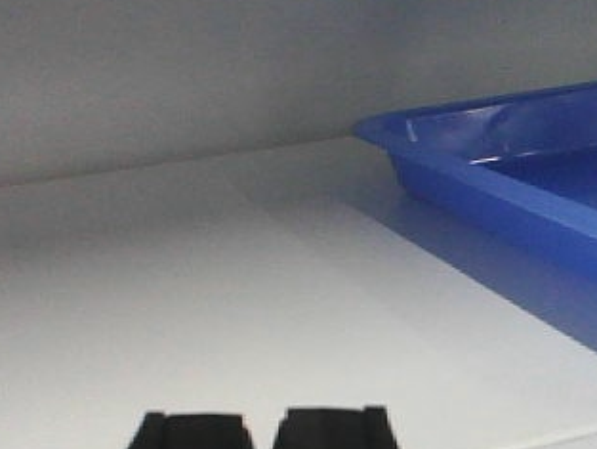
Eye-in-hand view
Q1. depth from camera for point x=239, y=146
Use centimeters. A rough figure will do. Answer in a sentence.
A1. Point x=239, y=146 sits about 57cm away.

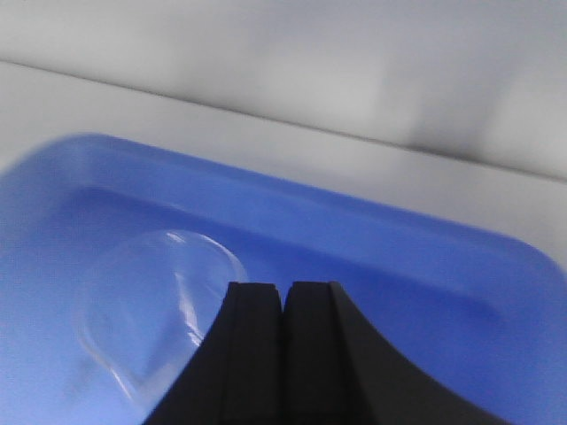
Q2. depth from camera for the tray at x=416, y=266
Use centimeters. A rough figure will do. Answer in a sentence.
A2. The tray at x=416, y=266 sits about 23cm away.

